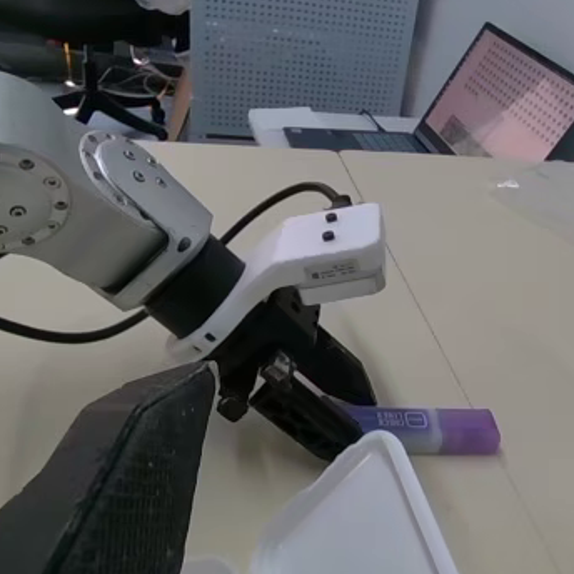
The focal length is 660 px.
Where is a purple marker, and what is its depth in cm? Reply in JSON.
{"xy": [449, 433], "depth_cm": 36.9}
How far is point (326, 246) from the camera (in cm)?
30.2
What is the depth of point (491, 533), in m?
0.331
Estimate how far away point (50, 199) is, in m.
0.261
